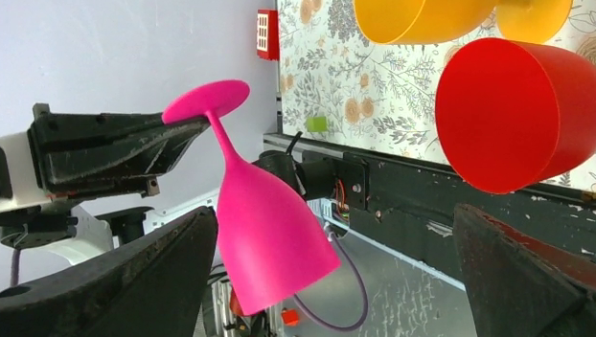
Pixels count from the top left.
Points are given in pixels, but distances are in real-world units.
Pixel [112, 305] and pixel [188, 126] sit about 10.9 inches from each other.
Comparing how far pixel [480, 178] and pixel [216, 301] are from the camera, the nearer is pixel [480, 178].
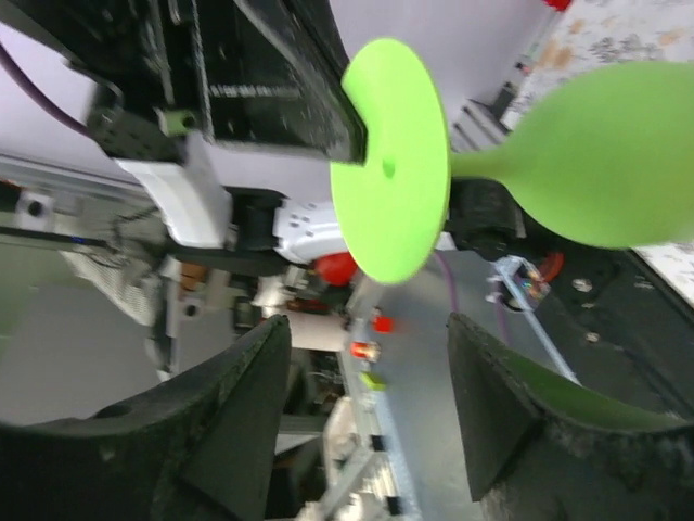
Pixel [657, 56] and pixel [93, 314] sit about 99.2 inches from each other.
Comparing how far pixel [367, 315] and pixel [657, 56] are from the camera, the nearer is pixel [657, 56].
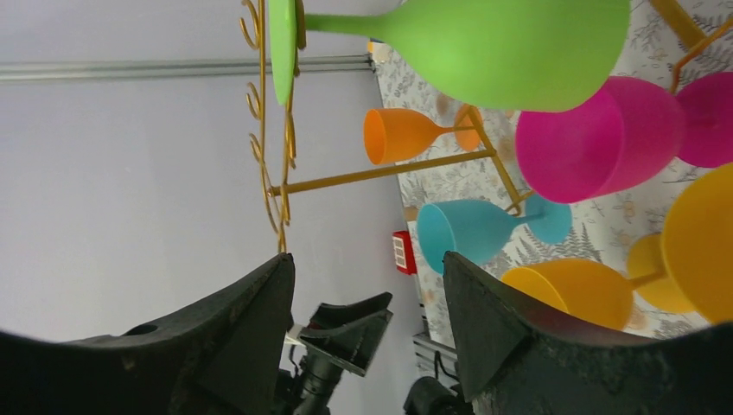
Pixel [561, 230] and pixel [350, 77] sit about 28.1 inches from each other.
Comparing how far pixel [46, 67] and pixel [325, 391] are from the camera, the nearer is pixel [325, 391].
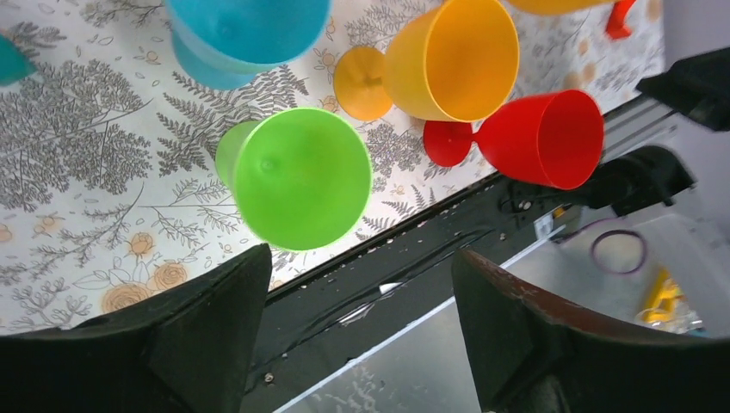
Pixel [151, 152] and pixel [371, 151] sit about 8.4 inches from each other.
Comparing how far pixel [346, 345] and pixel [602, 342] are from the camera, the nearer is pixel [602, 342].
